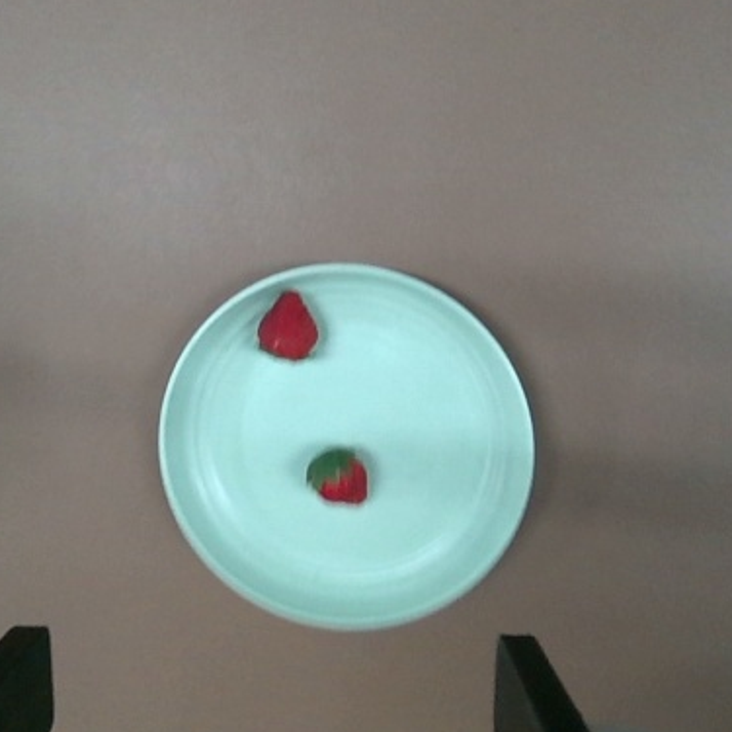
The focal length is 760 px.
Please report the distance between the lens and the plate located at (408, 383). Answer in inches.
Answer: It's about 16.1 in away.
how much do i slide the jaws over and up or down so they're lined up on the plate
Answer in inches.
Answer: The offset is 2.2 in to the right and 1.8 in up.
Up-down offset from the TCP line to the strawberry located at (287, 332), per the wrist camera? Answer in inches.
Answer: Shift 2.8 in up to line up.
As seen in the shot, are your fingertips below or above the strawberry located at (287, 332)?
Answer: The fingertips appear below the strawberry located at (287, 332) in the shot.
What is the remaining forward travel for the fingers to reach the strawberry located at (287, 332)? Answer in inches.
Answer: The strawberry located at (287, 332): 9.0 in.
